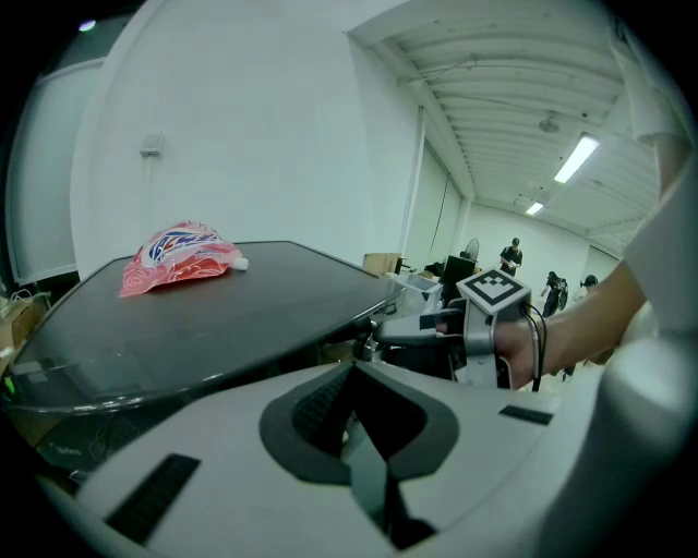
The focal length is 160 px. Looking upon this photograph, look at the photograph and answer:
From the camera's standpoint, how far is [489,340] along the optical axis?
120 mm

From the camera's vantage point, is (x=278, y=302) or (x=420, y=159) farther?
(x=420, y=159)

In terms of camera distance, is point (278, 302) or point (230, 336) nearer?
point (230, 336)

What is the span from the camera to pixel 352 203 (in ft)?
3.52

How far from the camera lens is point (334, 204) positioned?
973mm

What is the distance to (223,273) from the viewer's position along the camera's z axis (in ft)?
0.79

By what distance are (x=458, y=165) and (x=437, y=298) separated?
92.17 inches

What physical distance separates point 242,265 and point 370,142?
4.075 feet

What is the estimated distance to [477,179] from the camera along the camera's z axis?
2.39 m

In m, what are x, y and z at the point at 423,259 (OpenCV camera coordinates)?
(1.192, -0.334, 2.501)

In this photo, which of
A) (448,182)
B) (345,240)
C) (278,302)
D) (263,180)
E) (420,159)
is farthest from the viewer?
(448,182)

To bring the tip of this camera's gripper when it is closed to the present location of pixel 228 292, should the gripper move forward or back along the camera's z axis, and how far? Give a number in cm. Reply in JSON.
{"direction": "forward", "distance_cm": 7.5}

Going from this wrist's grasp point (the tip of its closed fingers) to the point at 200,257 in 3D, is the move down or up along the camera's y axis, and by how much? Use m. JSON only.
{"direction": "up", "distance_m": 0.091}

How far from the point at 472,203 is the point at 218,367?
472.2 cm

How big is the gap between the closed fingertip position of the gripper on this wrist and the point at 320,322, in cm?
6.4

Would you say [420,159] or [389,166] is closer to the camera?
[389,166]

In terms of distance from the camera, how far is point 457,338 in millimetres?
146

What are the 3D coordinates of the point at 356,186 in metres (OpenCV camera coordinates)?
(0.044, -0.645, 1.036)

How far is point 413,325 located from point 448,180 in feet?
10.72

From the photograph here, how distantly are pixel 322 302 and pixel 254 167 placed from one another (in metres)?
0.78

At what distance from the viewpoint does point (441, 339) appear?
0.15 metres

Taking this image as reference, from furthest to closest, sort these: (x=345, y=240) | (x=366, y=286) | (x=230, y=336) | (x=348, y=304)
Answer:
1. (x=345, y=240)
2. (x=366, y=286)
3. (x=348, y=304)
4. (x=230, y=336)

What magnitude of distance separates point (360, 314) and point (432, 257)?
301.1 centimetres

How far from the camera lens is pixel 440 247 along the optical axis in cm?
290.6

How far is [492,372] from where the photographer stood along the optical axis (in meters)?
0.11

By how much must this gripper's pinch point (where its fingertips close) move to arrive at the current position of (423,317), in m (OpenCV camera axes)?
(0.075, -0.012, 0.063)

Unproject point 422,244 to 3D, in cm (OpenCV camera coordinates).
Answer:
(108.8, -53.8, 230.3)
